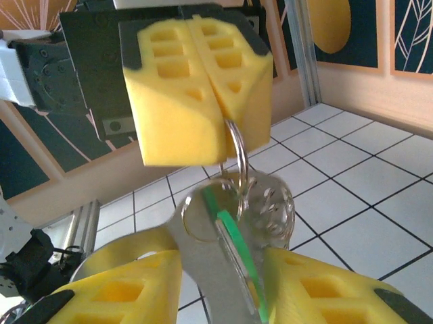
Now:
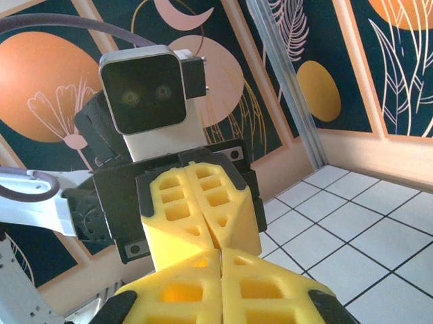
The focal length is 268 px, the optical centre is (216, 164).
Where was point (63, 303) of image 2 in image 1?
[35, 217]
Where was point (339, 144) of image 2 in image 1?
[338, 80]
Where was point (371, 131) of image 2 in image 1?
[376, 66]
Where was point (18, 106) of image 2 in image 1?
out of view
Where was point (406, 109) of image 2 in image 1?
[424, 39]
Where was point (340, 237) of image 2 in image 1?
[325, 172]
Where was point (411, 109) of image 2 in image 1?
[429, 40]
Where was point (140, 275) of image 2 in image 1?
[116, 196]
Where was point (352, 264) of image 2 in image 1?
[333, 197]
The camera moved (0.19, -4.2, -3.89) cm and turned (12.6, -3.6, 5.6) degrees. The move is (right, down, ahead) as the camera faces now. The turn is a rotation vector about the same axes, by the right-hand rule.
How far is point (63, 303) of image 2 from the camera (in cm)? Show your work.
In image 1: (35, 217)
Lens distortion: small
With the camera's turn undone = (35, 217) rotated by (-12.6, 3.6, -5.6) degrees = (55, 296)
Disparity in x = 55 − 63 = -8 px, too small to triangulate
Depth by eye ≈ 75.3 cm
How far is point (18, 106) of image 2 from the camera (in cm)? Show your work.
In image 1: out of view, so can't triangulate
Depth by eye ≈ 64.2 cm
